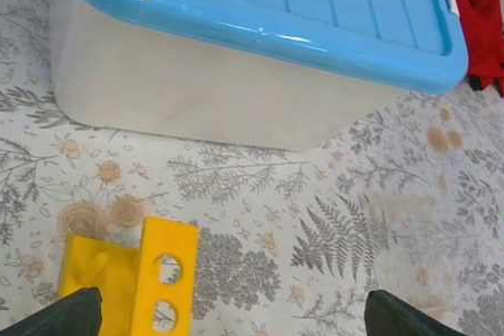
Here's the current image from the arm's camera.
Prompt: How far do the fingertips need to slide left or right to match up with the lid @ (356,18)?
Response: right 8.6 cm

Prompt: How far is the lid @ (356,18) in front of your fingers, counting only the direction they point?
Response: around 26.5 cm

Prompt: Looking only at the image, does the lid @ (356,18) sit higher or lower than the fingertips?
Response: higher

